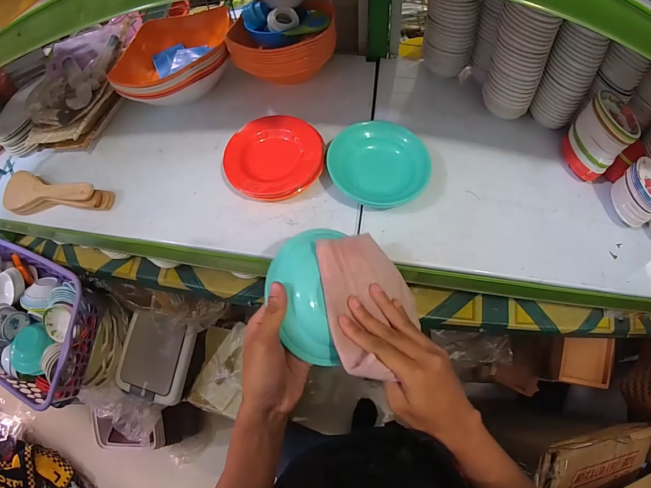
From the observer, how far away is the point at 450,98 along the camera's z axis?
58.4cm

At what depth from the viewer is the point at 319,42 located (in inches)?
19.71

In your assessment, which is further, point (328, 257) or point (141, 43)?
point (141, 43)

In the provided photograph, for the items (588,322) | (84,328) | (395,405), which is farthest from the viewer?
(84,328)

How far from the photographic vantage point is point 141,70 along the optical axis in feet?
1.768

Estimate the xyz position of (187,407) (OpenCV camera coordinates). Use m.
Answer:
(-0.467, 0.558, 1.031)

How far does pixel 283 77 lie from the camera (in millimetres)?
513

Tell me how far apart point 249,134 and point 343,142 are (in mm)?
140

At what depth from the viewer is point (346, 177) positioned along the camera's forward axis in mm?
478

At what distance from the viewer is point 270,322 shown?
1.000ft

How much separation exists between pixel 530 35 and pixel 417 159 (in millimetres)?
267

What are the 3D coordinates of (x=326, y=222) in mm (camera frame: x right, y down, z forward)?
(1, -29, 478)

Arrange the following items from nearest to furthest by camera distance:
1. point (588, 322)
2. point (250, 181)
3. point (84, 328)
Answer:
point (250, 181) → point (588, 322) → point (84, 328)

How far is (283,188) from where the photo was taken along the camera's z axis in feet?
1.547

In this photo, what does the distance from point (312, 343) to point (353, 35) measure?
0.595m

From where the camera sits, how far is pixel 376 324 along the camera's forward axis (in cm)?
32.0

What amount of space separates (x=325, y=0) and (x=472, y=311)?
0.603m

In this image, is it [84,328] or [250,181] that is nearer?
[250,181]

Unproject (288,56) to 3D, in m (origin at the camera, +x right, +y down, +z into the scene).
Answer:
(-0.053, -0.290, 0.483)

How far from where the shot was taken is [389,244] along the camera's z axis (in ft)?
1.511

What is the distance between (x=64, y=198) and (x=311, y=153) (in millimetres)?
425

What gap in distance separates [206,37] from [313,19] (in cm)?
23.2

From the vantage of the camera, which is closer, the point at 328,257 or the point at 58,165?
the point at 328,257
